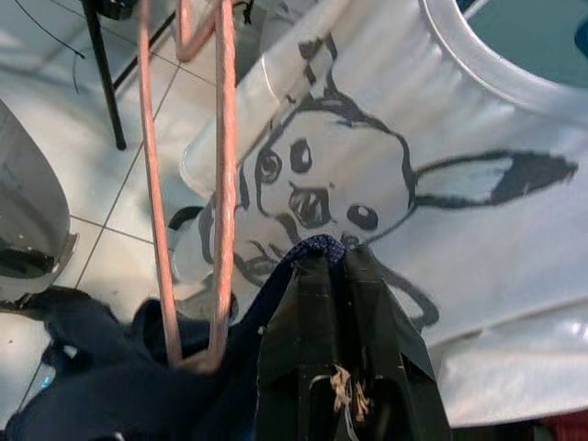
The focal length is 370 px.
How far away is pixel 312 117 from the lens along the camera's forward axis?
0.347 metres

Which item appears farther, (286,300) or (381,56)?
(381,56)

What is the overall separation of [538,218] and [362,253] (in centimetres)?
21.8

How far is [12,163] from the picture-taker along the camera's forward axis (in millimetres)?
310

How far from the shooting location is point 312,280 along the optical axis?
8.4 cm

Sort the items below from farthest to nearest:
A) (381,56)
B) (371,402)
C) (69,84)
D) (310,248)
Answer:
(69,84) → (381,56) → (310,248) → (371,402)

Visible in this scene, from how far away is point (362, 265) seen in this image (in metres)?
0.090

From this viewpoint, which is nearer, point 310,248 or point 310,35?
point 310,248

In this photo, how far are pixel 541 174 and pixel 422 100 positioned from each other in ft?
0.314

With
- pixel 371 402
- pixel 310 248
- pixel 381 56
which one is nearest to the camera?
pixel 371 402

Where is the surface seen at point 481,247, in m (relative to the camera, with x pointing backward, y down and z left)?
(-0.275, 0.023, -0.138)

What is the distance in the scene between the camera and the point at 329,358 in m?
0.065

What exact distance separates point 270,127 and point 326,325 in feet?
1.116

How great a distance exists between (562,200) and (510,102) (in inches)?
2.92

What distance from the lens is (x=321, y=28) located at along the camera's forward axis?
310 mm

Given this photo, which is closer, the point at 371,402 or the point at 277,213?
the point at 371,402

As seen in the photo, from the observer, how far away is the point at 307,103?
13.70 inches

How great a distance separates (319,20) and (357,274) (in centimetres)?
28.3

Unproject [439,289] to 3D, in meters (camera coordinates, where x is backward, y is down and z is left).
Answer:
(-0.302, 0.059, -0.117)

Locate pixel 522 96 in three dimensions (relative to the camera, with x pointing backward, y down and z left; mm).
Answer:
(-241, -79, -147)

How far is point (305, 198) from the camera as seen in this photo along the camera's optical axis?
38.6 centimetres

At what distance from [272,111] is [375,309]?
33.3 cm

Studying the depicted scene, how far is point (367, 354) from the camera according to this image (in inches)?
2.61
